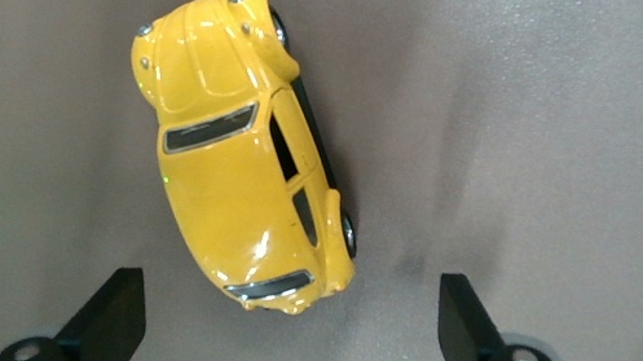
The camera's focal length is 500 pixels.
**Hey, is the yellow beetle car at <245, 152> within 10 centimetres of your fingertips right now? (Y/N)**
Y

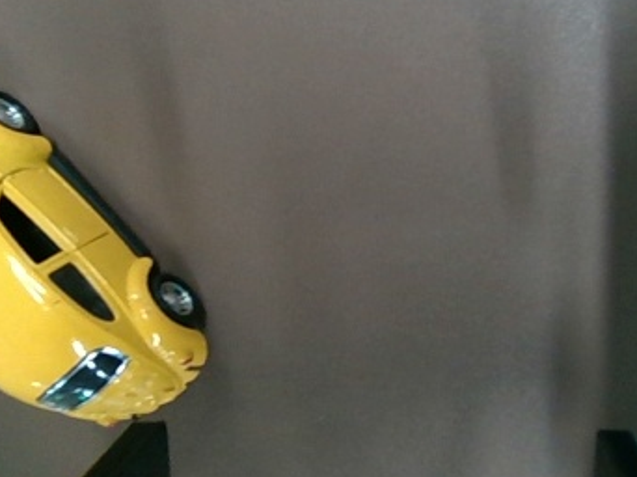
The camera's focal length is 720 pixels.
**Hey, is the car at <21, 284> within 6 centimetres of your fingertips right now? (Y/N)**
N

